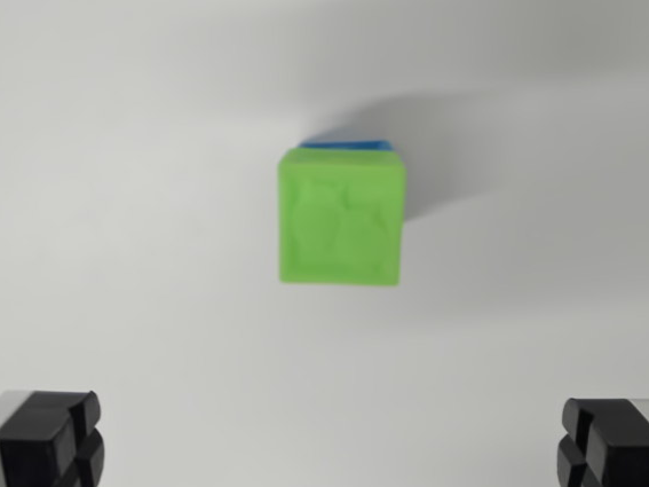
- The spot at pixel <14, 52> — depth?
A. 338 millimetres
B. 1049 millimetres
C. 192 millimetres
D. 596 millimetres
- A
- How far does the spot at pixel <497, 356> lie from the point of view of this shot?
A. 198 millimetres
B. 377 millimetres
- B
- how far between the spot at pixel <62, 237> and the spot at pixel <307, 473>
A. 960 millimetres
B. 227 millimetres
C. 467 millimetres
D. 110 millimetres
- B
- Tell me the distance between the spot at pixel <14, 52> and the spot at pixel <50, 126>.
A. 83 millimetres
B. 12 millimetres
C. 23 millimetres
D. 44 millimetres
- D
